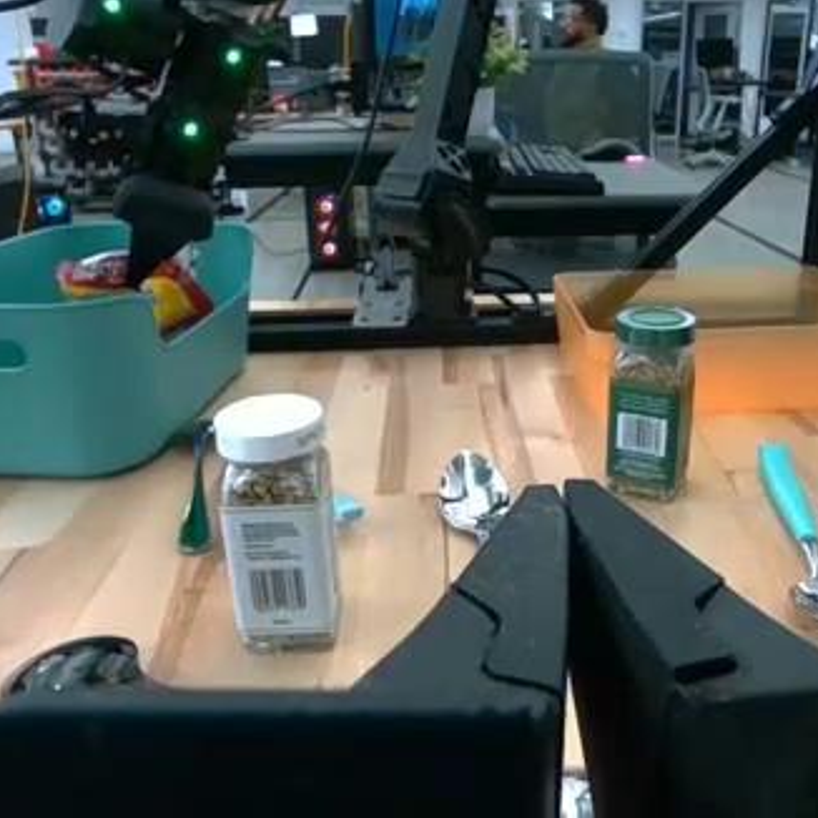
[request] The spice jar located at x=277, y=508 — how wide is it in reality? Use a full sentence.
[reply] The width across the spice jar located at x=277, y=508 works out to 45 mm.
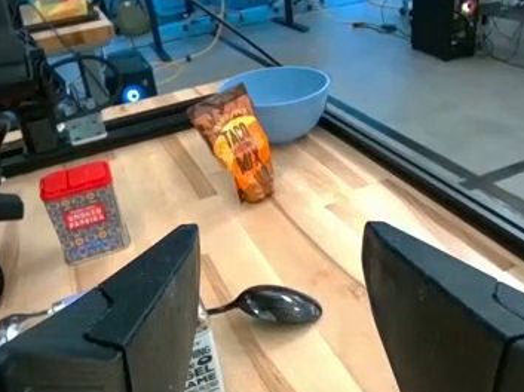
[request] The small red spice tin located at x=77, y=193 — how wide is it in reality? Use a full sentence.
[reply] The width across the small red spice tin located at x=77, y=193 works out to 61 mm.
